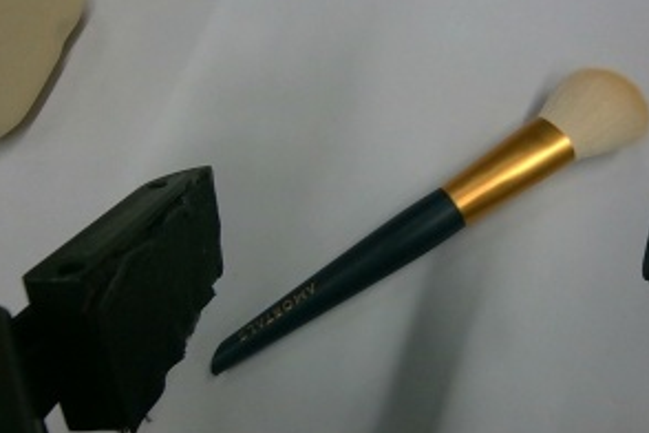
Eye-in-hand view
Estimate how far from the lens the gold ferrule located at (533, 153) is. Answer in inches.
6.6 in
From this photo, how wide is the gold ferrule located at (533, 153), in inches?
0.7 in
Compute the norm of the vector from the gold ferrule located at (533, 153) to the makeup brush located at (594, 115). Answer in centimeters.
2.4 cm
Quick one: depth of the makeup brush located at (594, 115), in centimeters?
16.4 cm
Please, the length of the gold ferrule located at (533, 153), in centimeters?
4.4 cm
